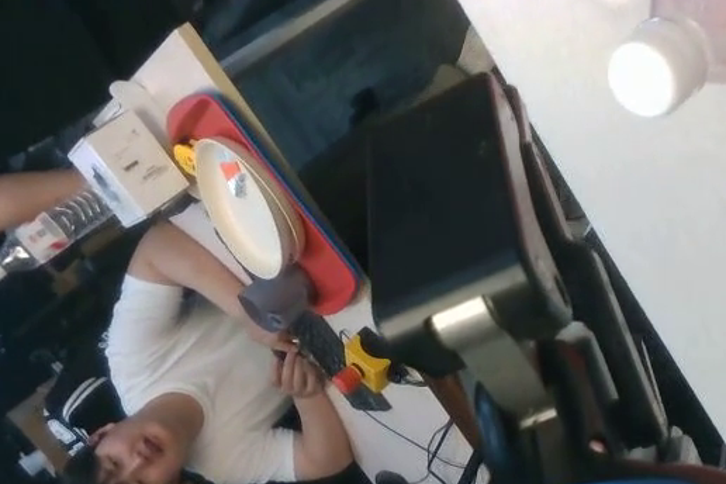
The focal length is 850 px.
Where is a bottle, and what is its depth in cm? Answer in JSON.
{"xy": [66, 223], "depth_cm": 134.4}
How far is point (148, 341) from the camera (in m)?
1.829
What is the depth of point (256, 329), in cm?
166.9
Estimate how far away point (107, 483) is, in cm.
174.6
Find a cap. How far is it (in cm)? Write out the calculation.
Position in the image: (657, 68)
Edge pixels: (622, 104), (695, 30)
Apparent span = sqrt((695 - 622)^2 + (104 - 30)^2) = 104 px
True span: about 3.8 cm
Depth = focal length * true span / apparent span = 850 * 3.8 / 104 = 31.1 cm
